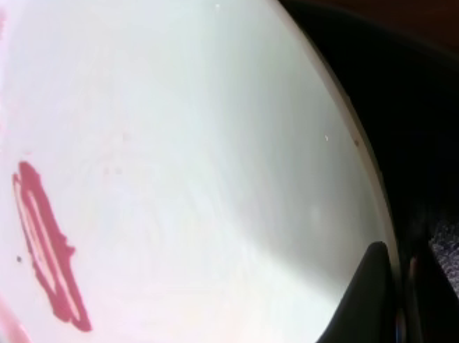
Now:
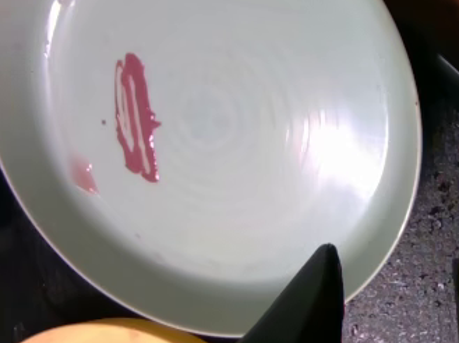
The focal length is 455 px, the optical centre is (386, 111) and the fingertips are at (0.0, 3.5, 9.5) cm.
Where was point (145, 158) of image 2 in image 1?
[70, 298]
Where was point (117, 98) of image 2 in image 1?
[24, 224]
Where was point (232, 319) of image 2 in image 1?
out of view
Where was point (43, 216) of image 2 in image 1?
out of view
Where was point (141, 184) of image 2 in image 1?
[75, 334]
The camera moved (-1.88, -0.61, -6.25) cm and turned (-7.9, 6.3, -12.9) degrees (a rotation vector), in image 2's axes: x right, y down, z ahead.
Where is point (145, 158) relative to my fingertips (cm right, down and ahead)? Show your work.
In image 1: (70, 298)
Lens distortion: small
With the camera's turn undone = (70, 298) rotated by (7.9, -6.3, 12.9) degrees = (-26, 159)
Shift in x = -26 - 145 = -171 px
Pixels from centre = -26 - 386 = -412 px
Depth = (focal length * move right - pixels from centre * move ahead) / shift = (455 * (-1.88) - (-412) * (-6.25)) / (-171) = (-855.4 - 2575) / (-171) = -3430.4 / (-171) = 20.1 cm
Right of the camera = (x - centre x) * depth / focal length = (145 - 386) * 20.1 / 455 = -10.6 cm
Down from the camera = (y - centre y) * depth / focal length = (158 - 111) * 20.1 / 455 = 2.1 cm
Offset = (right, down, depth) - fingertips = (-10.6, 2.1, 20.1) - (0.0, 3.5, 9.5) = (-10.6, -1.4, 10.6) cm
Would the fingertips close on that exact spot? no
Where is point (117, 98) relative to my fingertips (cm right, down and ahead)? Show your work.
In image 1: (24, 224)
Lens distortion: small
With the camera's turn undone = (24, 224) rotated by (7.9, -6.3, 12.9) degrees = (-71, 72)
Shift in x = -71 - 117 = -188 px
Pixels from centre = -71 - 386 = -457 px
Depth = (focal length * move right - pixels from centre * move ahead) / shift = (455 * (-1.88) - (-457) * (-6.25)) / (-188) = (-855.4 - 2856.25) / (-188) = -3711.65 / (-188) = 19.7 cm
Right of the camera = (x - centre x) * depth / focal length = (117 - 386) * 19.7 / 455 = -11.6 cm
Down from the camera = (y - centre y) * depth / focal length = (98 - 111) * 19.7 / 455 = -0.6 cm
Offset = (right, down, depth) - fingertips = (-11.6, -0.6, 19.7) - (0.0, 3.5, 9.5) = (-11.6, -4.1, 10.2) cm
Would the fingertips close on that exact spot? no
